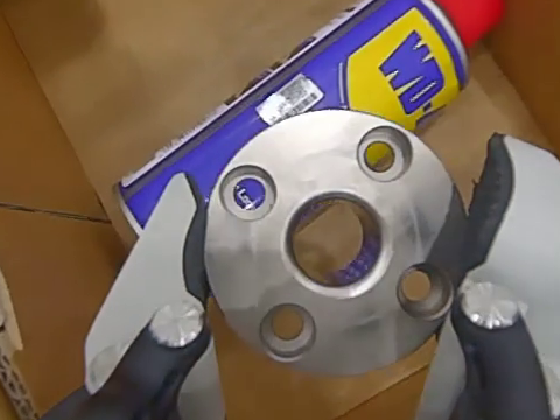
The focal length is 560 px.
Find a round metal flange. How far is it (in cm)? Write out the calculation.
Pixel: (358, 313)
Edge pixels: (315, 372), (349, 111)
Size in pixels = √((349 - 315)² + (372 - 111)²) = 263 px
True size ≈ 5.3 cm
Distance from the camera = focal length × true size / size in pixels = 560 × 5.3 / 263 = 11.3 cm
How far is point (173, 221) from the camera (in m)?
0.107
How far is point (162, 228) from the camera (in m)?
0.106
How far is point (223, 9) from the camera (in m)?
0.301
